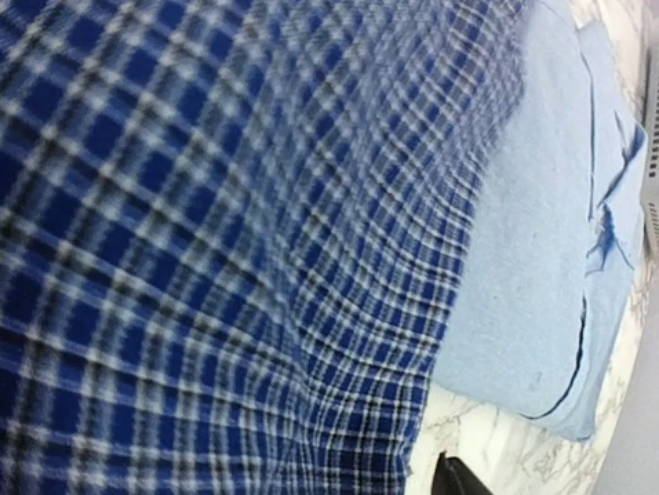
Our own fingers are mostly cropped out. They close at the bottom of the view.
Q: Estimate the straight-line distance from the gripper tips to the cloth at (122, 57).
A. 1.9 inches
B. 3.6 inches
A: B
